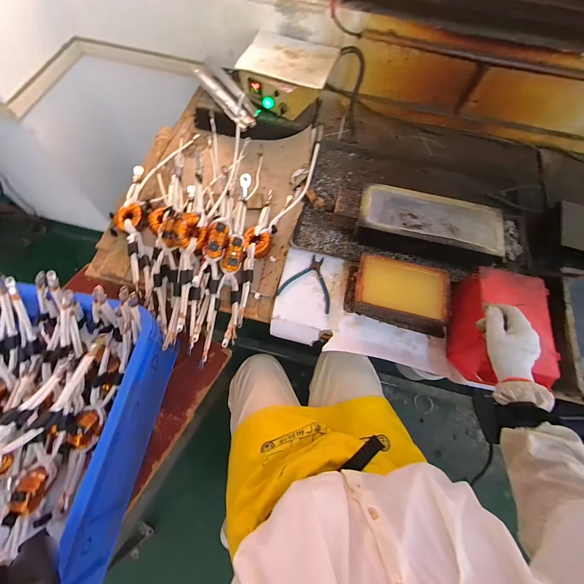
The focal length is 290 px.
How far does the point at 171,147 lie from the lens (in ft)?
2.92

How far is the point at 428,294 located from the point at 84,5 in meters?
1.37

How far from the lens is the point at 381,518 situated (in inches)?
10.03

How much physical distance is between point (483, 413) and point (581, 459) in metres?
0.12

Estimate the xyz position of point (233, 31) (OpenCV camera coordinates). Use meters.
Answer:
(-0.188, -0.831, 0.913)

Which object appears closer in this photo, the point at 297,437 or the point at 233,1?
the point at 297,437

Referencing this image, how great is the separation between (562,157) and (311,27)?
2.924 ft

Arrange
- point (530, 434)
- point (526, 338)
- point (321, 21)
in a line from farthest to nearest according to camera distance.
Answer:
point (321, 21) > point (526, 338) > point (530, 434)

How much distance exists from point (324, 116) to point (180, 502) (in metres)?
1.53

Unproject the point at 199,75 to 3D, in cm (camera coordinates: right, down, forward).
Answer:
(-29.2, -68.0, 89.9)

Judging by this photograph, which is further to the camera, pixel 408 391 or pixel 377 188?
pixel 408 391

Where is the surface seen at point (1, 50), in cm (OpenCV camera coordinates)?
(-85.4, -71.2, 84.1)

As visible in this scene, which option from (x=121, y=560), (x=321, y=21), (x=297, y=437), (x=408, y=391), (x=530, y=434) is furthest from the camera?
(x=408, y=391)

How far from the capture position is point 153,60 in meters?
1.06

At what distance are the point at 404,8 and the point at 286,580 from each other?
46.75 inches

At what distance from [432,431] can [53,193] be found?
2096mm

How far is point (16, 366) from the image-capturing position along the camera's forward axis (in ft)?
2.02

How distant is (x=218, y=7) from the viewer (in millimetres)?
873

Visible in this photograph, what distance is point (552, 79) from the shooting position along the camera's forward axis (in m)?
0.85

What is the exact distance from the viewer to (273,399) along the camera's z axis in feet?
2.17

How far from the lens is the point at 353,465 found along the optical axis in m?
0.46

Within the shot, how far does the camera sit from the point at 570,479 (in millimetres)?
344
